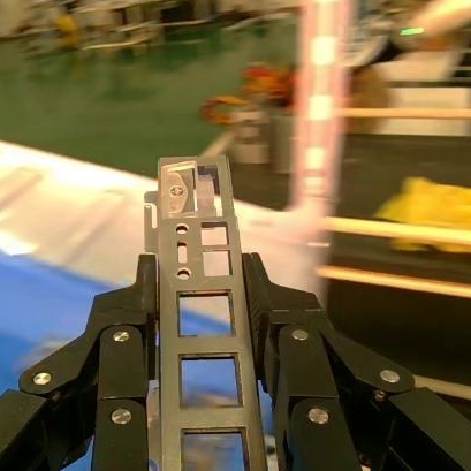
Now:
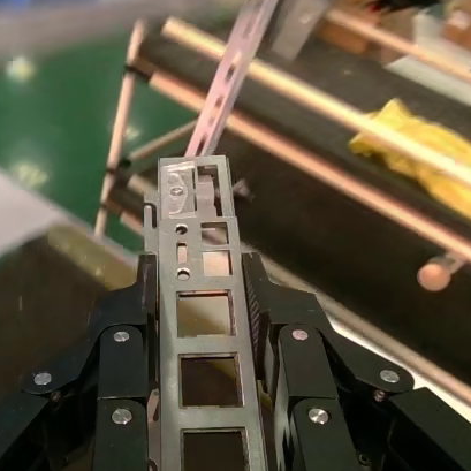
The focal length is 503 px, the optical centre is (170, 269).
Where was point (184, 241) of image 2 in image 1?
moved
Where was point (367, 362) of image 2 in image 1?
on the gripper
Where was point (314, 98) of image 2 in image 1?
[348, 224]
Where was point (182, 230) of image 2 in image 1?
moved
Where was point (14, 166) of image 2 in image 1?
hidden
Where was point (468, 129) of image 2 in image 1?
out of view
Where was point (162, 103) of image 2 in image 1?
hidden
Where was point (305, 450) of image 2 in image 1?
on the gripper
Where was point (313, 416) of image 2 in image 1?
on the gripper
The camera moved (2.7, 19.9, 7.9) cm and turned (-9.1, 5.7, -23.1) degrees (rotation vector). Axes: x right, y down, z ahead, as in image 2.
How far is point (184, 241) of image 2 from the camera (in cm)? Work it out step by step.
Match in image 1: it moved, so can't triangulate
Depth by eye ≈ 16.6 cm
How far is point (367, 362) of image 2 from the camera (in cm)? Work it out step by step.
Match in image 1: it moves with the camera, so can't triangulate
Depth by eye ≈ 11.2 cm
